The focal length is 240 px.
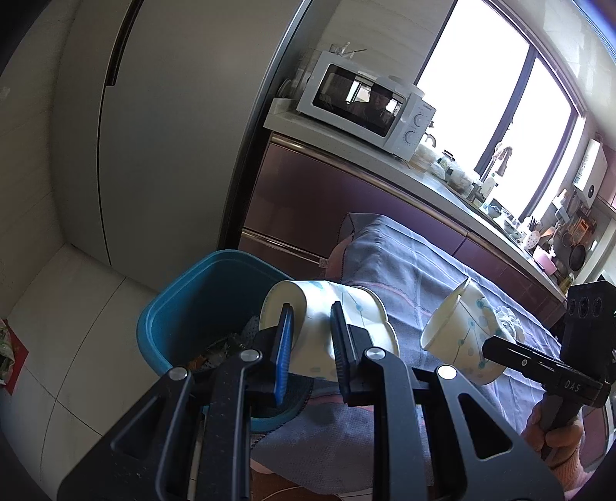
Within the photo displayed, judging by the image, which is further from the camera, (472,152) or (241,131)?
(472,152)

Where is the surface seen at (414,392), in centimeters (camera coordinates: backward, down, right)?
(-6.5, 4.9, 3.6)

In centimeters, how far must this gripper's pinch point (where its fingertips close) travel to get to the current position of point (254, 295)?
21.8

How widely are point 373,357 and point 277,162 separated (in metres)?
0.607

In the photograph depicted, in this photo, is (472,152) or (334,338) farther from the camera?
(472,152)

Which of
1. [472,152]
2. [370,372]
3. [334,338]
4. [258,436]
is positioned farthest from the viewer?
[472,152]

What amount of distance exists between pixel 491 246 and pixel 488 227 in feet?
0.290

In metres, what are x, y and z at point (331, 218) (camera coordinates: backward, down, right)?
(-0.696, -0.092, 0.060)

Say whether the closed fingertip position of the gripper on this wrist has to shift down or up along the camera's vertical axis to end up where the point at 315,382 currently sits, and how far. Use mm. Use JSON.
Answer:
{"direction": "down", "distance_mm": 93}

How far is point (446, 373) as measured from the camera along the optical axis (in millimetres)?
65

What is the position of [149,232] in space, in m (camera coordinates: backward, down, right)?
(-0.646, -0.055, -0.528)

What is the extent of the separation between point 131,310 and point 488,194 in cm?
186.9

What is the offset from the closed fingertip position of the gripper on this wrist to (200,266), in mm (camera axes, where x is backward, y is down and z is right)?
(-138, -14, -135)

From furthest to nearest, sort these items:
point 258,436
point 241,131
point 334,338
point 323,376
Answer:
point 241,131 → point 258,436 → point 323,376 → point 334,338

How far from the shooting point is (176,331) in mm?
260

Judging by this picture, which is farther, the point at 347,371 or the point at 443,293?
the point at 443,293

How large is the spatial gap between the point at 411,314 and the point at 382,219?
25.2 centimetres

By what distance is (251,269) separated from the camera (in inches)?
12.41

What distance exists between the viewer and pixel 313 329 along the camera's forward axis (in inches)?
4.48

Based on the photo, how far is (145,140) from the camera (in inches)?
18.54

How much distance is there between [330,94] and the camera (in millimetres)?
658

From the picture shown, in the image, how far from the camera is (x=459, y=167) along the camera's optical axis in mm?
1038

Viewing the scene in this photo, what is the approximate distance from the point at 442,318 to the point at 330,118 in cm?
72.6

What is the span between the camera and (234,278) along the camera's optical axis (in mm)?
319

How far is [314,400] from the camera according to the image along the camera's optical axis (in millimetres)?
177

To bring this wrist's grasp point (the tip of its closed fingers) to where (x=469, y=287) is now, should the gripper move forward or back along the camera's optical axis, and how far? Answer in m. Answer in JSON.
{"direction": "forward", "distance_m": 0.042}

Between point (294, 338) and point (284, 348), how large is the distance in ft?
0.098
